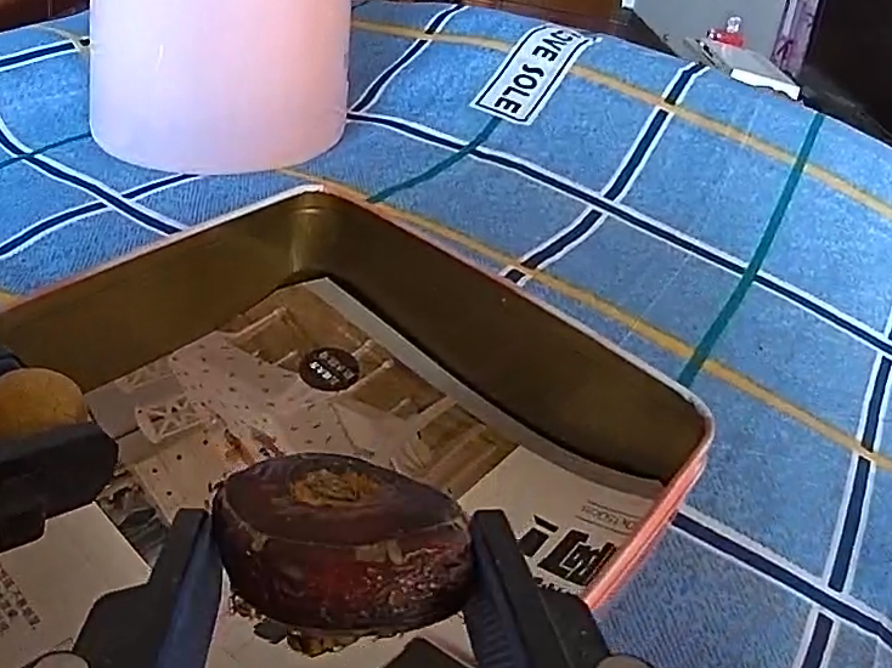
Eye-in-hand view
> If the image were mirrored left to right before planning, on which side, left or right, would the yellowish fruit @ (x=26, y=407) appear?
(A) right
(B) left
A
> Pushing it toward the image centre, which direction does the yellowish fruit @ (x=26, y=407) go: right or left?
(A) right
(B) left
A
